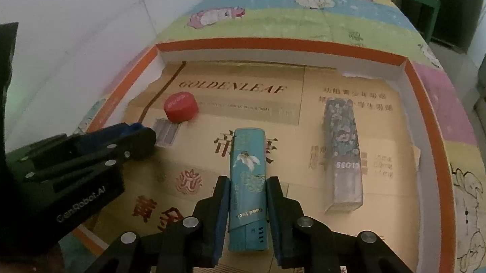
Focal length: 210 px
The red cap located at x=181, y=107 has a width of 3 centimetres.
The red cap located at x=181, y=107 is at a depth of 17 centimetres.
